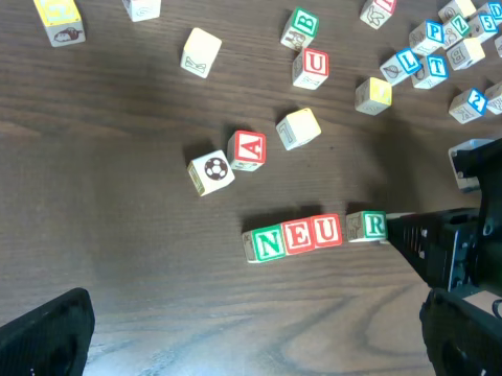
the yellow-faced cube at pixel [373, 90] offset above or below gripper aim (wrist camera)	3 mm up
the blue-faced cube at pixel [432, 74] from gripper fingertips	437 mm
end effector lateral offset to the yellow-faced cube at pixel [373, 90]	136 mm right
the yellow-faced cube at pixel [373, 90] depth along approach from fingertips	325 mm
